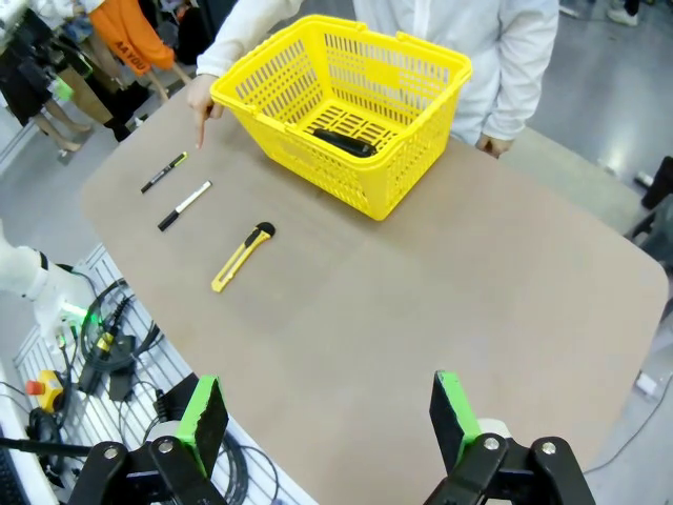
Prompt: Could you estimate how far the basket @ column 347, row 105 is from the camera, in inches? Roughly is fine. Answer in a sentence.
Response: Relative to the camera, the basket @ column 347, row 105 sits at a depth of 29 in.

Prompt: Could you check if the point at column 595, row 59 is closer to the camera than 50 in? Answer yes or no.
Response: No

Prompt: Depth-wise, the point at column 306, row 96 or the point at column 645, row 109: which comes first? Answer in a sentence.
Response: Of the point at column 306, row 96 and the point at column 645, row 109, the one in front from the camera's view is the point at column 306, row 96.

Prompt: Distance from camera: which is greater, the point at column 556, row 371 or the point at column 215, row 295? Answer in a sentence.
Response: Comparing the point at column 556, row 371 with the point at column 215, row 295, the object at greater depth is the point at column 215, row 295.

Prompt: How far apart, point to point, are the point at column 556, row 371 and the point at column 215, row 295, in inches? Roughly is fine. Answer in a sentence.
Response: As the crow flies, the point at column 556, row 371 to the point at column 215, row 295 is 21 in.

